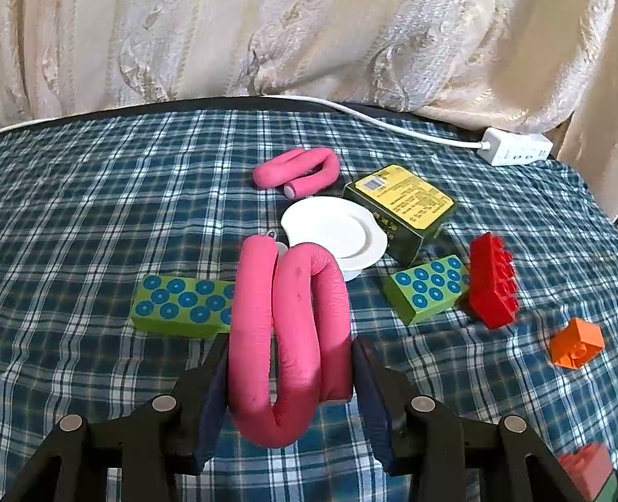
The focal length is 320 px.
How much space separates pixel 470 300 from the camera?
17.8cm

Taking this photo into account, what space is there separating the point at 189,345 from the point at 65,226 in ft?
0.495

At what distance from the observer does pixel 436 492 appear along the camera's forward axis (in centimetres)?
4.6

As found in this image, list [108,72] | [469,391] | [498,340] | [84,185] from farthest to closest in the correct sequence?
[108,72]
[84,185]
[498,340]
[469,391]

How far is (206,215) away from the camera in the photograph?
8.67 inches

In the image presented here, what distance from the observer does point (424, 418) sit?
7.0 centimetres

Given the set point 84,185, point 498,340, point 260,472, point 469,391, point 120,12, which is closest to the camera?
point 260,472

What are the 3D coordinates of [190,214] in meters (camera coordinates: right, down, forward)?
(-0.085, -0.027, 0.220)

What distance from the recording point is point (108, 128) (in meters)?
0.312

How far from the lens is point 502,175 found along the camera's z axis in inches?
13.98

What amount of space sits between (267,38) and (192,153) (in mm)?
181

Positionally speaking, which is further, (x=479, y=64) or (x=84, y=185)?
(x=479, y=64)

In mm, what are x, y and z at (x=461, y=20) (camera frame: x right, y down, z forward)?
(177, -262, 267)

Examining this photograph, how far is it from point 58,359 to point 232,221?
0.147 metres

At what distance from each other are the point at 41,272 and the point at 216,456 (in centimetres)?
16.9

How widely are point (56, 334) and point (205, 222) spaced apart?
0.125 metres

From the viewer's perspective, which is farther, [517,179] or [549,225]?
[517,179]

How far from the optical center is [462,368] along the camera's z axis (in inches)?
6.24

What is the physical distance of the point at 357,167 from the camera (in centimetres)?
30.0

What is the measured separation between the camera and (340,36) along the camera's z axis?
0.316 metres

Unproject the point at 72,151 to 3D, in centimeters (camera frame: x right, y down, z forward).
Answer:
(-25.6, -11.1, 27.1)

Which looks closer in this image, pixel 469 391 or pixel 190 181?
pixel 469 391

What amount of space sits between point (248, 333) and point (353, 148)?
27.1cm
